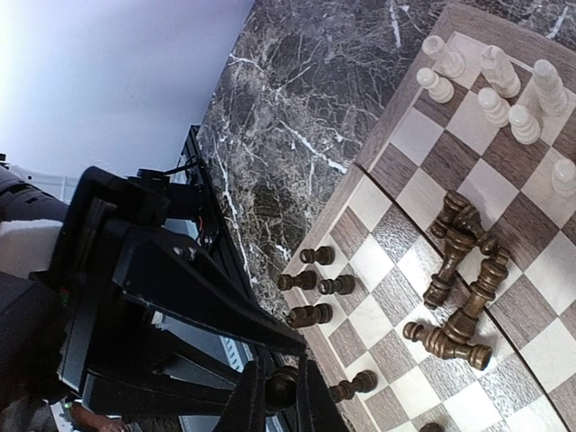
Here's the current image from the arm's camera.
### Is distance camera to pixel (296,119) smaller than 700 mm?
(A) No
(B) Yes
(B)

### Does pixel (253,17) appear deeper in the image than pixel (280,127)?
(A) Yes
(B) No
(A)

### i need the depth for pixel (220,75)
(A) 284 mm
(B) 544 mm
(B)

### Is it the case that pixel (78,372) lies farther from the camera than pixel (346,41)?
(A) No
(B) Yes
(A)

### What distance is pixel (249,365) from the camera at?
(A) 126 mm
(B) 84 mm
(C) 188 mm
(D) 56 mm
(B)

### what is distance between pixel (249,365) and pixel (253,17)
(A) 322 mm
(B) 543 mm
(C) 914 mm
(B)

